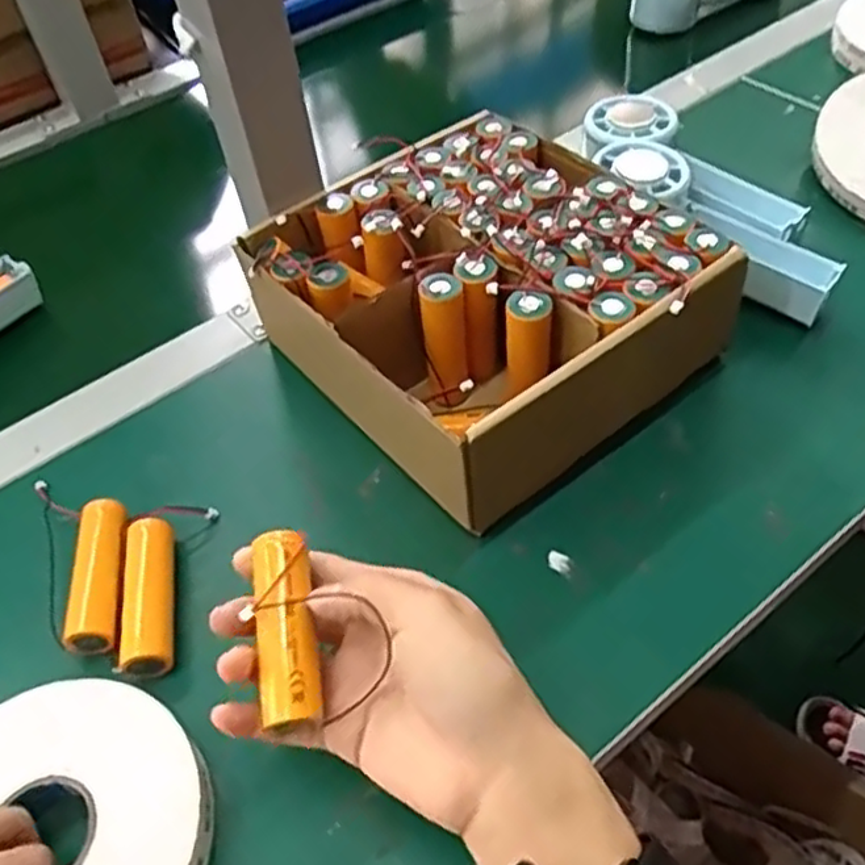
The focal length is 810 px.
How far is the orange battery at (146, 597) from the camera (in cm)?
36.7
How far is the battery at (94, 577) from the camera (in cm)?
37.1
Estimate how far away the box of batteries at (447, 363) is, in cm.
44.0
